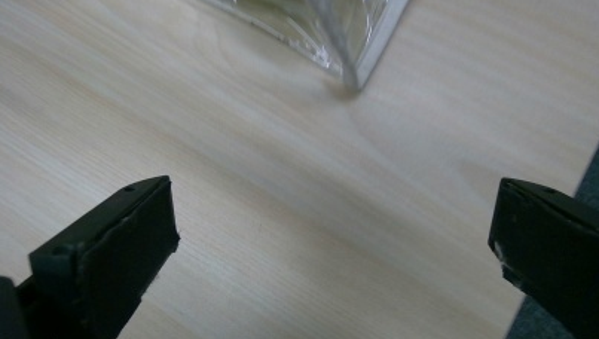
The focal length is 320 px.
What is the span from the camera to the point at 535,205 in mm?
73

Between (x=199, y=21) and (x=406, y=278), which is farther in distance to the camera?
(x=199, y=21)

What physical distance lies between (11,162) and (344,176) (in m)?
0.19

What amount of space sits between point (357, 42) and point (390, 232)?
10.5 centimetres

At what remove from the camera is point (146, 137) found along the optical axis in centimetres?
18.3

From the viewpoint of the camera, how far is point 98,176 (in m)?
0.18

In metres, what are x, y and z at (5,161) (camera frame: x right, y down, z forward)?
(-0.170, -0.005, 0.187)

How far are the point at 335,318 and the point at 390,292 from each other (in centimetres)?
3.1

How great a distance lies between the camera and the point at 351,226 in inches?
6.68

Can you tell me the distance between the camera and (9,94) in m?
0.19

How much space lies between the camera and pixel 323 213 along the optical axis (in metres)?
0.17

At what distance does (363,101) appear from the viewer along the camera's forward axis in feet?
0.58

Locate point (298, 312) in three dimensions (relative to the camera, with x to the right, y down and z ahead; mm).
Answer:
(-1, 74, 166)

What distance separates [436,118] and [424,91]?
0.64 inches

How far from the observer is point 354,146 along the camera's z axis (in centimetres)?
17.5

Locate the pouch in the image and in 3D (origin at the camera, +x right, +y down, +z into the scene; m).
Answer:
(344, 33), at (0.025, -0.077, 0.181)
